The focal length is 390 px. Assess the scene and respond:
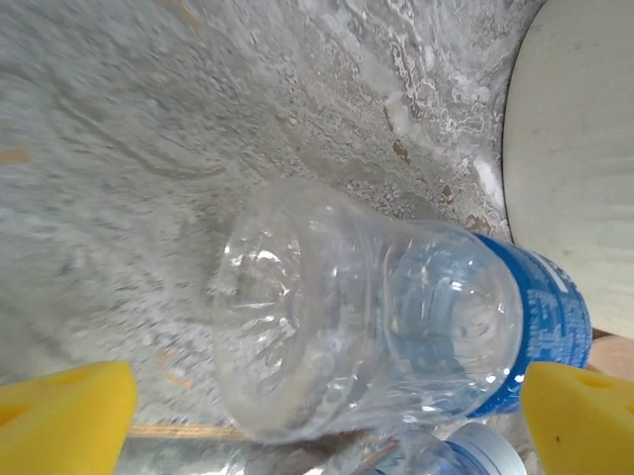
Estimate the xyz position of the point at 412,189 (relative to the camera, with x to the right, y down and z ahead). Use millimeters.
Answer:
(40, -21, 170)

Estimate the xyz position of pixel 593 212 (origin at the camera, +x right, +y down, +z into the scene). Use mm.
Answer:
(119, -11, 168)

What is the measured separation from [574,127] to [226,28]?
0.493ft

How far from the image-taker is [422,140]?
0.17 meters

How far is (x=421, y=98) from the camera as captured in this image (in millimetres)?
170

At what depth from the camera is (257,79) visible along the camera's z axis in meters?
0.13

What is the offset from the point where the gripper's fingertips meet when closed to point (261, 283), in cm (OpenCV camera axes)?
(-2.2, -1.9, 4.2)

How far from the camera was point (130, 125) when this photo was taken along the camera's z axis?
0.11 metres

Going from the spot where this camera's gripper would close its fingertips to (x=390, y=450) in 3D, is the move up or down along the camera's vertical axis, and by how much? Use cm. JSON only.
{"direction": "down", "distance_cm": 5.7}

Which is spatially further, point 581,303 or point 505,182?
point 505,182

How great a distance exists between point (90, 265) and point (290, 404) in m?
0.08

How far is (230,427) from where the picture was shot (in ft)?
0.43

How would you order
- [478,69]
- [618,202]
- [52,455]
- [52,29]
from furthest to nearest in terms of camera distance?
1. [478,69]
2. [618,202]
3. [52,29]
4. [52,455]

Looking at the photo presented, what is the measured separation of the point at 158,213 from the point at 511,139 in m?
0.17

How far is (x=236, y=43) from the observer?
12.4 centimetres

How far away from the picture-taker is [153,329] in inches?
4.60

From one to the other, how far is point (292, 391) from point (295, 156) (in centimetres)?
8.6

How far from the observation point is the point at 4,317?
0.320ft

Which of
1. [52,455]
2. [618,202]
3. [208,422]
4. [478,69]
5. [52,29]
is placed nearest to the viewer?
[52,455]

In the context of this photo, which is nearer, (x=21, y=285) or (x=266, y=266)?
(x=21, y=285)

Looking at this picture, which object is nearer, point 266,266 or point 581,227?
point 266,266

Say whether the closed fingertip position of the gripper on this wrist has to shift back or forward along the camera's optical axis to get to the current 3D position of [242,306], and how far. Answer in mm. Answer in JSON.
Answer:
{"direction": "forward", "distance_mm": 39}

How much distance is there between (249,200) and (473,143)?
119 millimetres

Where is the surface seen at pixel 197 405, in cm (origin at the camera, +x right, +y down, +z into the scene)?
(-4.0, 5.4, 12.6)

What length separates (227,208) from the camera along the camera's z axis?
12.7cm

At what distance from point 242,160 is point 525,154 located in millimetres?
141

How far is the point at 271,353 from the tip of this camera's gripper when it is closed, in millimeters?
50
